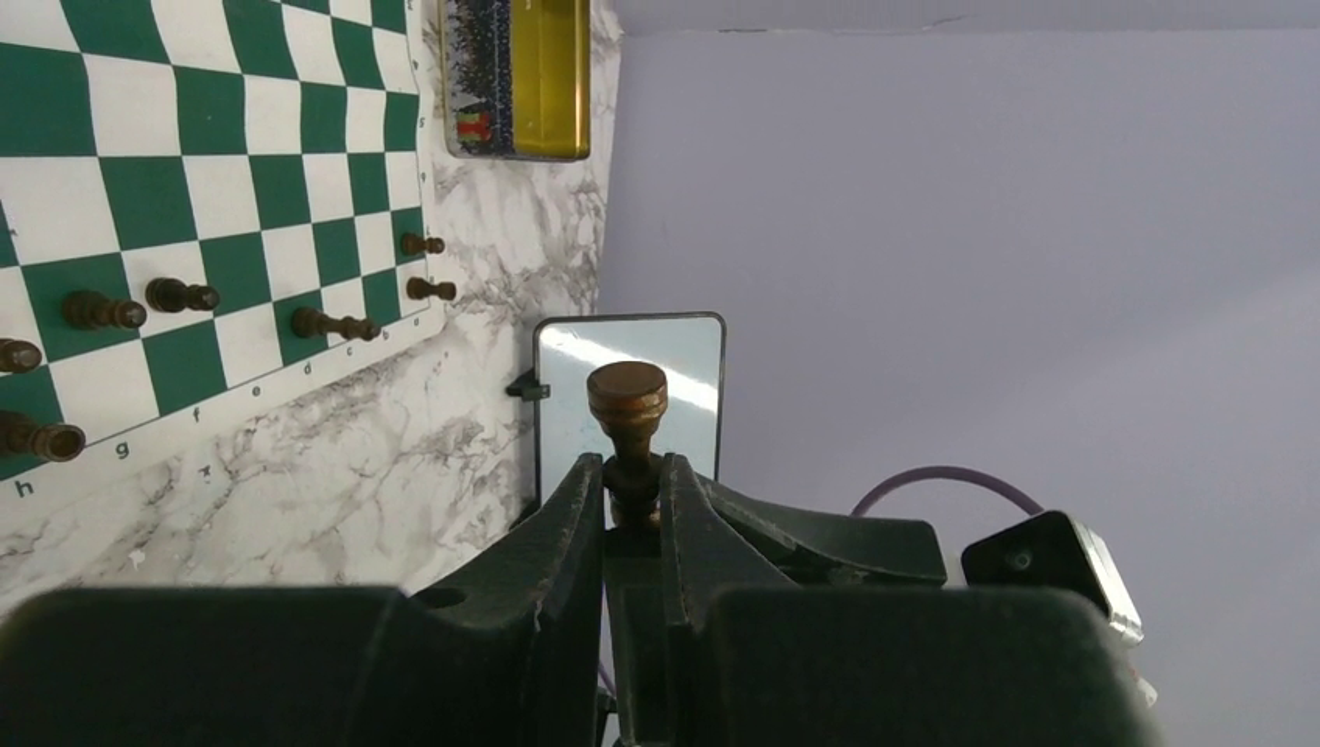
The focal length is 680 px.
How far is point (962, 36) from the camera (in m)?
0.831
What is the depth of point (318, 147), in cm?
37.6
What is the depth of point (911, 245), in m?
0.855
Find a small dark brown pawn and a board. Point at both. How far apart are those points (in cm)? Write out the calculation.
Small dark brown pawn: at (94, 312), depth ≈ 25.9 cm
Board: at (217, 162), depth ≈ 31.4 cm
Gap in the image plane ≈ 7.7 cm
Depth gap = 31.4 - 25.9 = 5.5 cm
Distance = √(gap in the image plane² + depth gap²) = √(7.7² + 5.5²) = 9.5 cm
